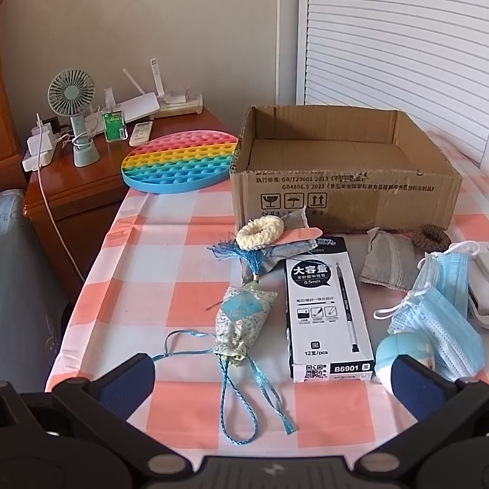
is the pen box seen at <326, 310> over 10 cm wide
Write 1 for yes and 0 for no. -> 0
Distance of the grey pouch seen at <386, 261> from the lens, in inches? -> around 13.6 in
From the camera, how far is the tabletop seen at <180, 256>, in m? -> around 0.383 m
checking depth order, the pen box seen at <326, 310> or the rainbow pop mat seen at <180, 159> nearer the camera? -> the pen box
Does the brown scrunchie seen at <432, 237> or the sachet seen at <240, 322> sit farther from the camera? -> the brown scrunchie
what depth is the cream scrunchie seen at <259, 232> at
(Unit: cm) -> around 33.5 cm
